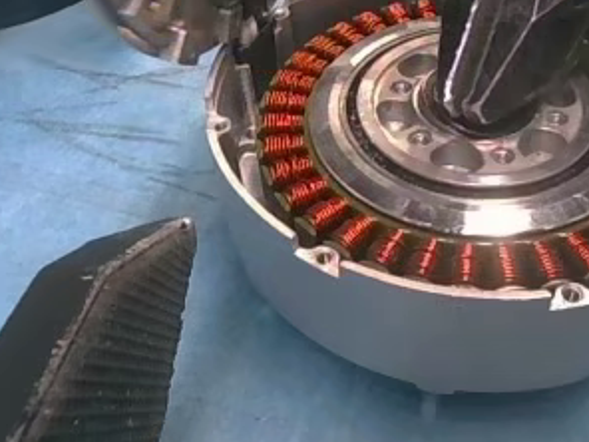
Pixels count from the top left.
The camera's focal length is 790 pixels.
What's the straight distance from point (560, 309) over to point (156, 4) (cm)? Close to 6.8 cm.
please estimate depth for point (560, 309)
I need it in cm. It's about 9.9 cm away.
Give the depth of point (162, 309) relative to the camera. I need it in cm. It's about 9.9 cm away.
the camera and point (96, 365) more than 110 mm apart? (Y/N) N
